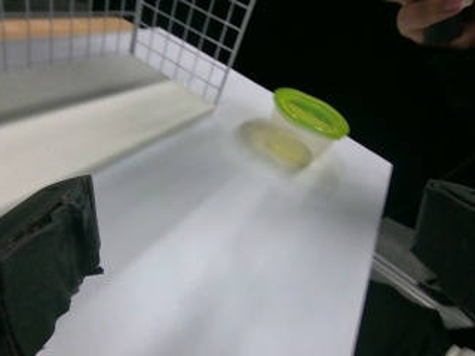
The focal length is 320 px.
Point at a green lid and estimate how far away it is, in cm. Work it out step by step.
Pixel: (303, 109)
Endpoints: (274, 97), (348, 130)
Apparent span = √((348 - 274)² + (130 - 97)²) = 81 px
True span ≈ 10.1 cm
Distance from the camera = focal length × true span / apparent span = 320 × 10.1 / 81 = 39.9 cm
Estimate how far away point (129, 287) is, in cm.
21.7
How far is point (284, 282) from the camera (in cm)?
26.7
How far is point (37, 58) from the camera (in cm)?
37.3
